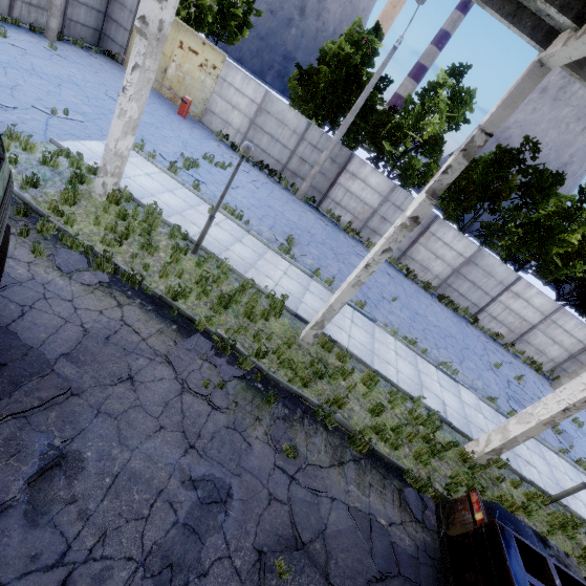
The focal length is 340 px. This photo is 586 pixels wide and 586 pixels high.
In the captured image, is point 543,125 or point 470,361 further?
point 543,125

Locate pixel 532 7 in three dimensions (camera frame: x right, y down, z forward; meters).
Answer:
(3.96, -4.73, 5.84)

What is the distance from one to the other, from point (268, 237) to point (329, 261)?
3339 millimetres

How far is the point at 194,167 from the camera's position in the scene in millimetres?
14676

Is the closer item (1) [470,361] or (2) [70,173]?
(2) [70,173]

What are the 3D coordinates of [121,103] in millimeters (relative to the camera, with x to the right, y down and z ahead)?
(-4078, -4484, 7849)

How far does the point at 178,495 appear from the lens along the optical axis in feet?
15.8

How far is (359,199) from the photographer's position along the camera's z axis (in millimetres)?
20515

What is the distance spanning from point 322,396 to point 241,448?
2.83 m

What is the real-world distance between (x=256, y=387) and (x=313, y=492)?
2.30m

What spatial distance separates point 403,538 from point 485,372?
11.9 metres

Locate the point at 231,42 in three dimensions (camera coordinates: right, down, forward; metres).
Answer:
(-6.13, -24.57, 33.15)

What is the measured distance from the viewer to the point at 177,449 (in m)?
5.32

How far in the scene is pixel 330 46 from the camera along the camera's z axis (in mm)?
24364

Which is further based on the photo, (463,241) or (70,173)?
(463,241)

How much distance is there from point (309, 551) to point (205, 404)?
9.68 ft

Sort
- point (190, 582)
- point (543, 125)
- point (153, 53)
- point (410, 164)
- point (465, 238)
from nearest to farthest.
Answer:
point (190, 582) → point (153, 53) → point (465, 238) → point (410, 164) → point (543, 125)

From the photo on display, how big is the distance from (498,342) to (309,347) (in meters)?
17.4

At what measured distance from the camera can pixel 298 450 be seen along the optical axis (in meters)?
6.29

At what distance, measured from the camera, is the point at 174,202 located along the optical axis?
11352mm

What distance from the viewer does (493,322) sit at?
2170 centimetres

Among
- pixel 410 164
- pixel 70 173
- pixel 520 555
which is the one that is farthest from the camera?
pixel 410 164

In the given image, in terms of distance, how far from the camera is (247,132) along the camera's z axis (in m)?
20.3
